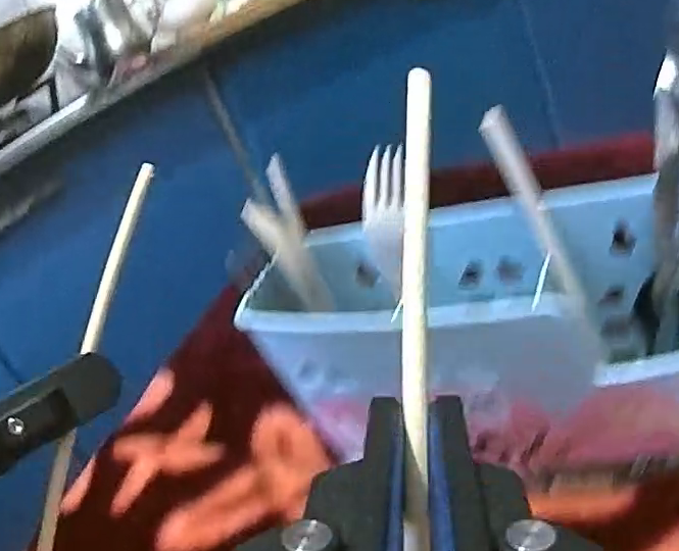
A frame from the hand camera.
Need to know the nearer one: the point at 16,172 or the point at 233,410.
point at 233,410

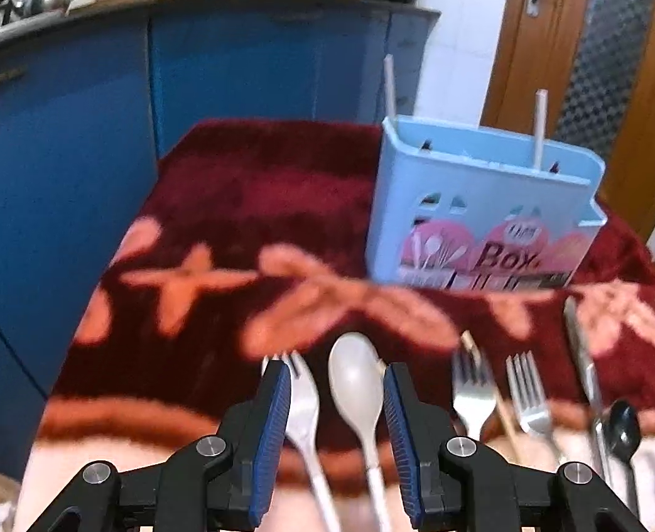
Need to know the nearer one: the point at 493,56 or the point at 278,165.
point at 278,165

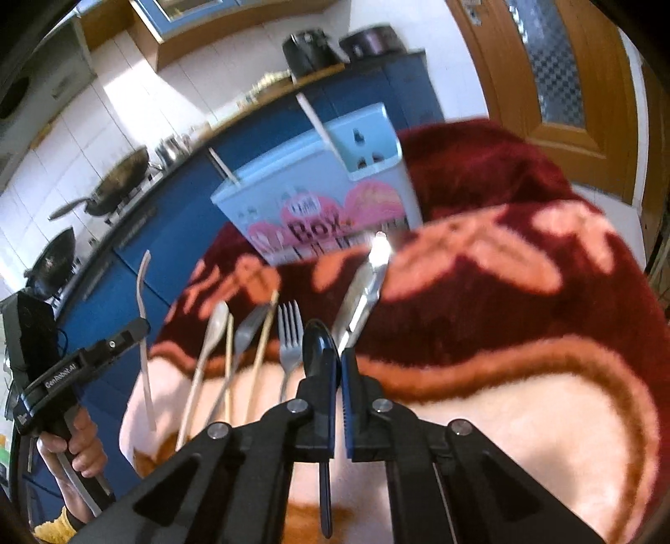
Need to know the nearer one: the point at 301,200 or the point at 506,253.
point at 506,253

